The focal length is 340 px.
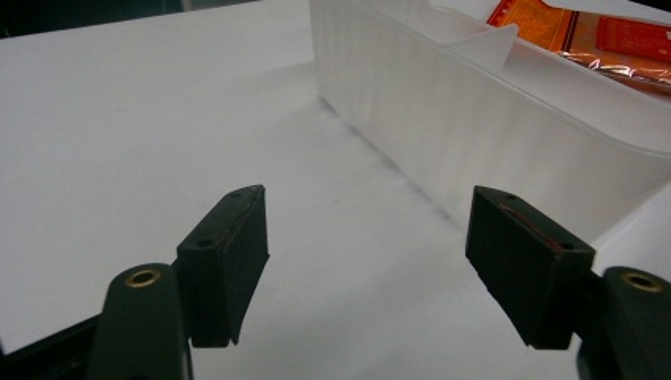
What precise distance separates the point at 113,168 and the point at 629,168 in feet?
0.877

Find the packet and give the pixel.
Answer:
(608, 40)

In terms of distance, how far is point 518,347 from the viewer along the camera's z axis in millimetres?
156

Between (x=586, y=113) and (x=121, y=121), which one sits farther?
(x=121, y=121)

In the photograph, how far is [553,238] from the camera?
7.3 cm

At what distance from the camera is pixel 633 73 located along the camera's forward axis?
0.997 feet

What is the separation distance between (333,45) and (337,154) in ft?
0.244

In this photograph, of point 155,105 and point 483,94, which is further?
point 155,105

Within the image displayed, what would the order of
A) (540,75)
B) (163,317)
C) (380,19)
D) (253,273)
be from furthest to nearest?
(540,75), (380,19), (253,273), (163,317)

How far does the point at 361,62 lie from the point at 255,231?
0.156 m

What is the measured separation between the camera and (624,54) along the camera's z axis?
1.069 ft

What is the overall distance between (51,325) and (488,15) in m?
0.518

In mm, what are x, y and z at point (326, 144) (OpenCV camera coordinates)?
(-6, -33, 248)

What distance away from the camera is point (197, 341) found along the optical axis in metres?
0.075

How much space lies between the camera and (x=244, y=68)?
0.319 m

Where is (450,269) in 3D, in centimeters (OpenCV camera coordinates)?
(6.1, 4.2, 18.2)

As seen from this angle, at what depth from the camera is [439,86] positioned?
166 mm

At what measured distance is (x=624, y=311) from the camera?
0.188ft
